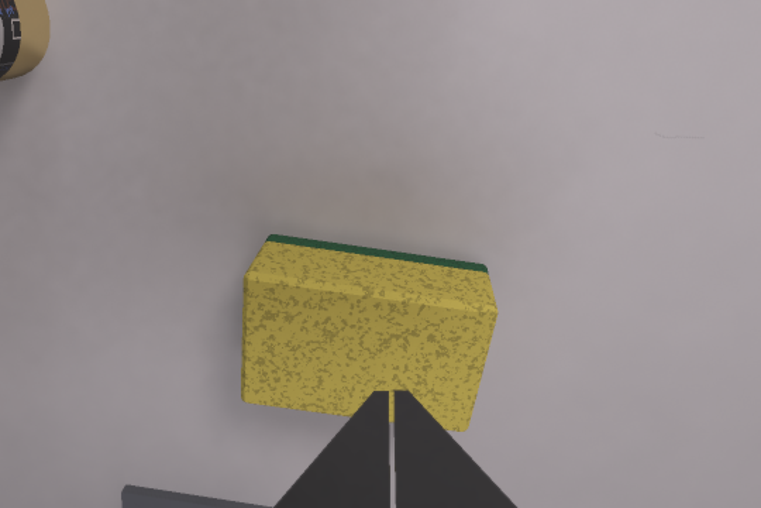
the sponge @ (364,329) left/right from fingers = Left by 0.8cm.
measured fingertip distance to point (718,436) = 20.5cm.
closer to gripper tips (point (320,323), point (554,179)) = Point (320,323).
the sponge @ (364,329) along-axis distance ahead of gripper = 7.5cm.
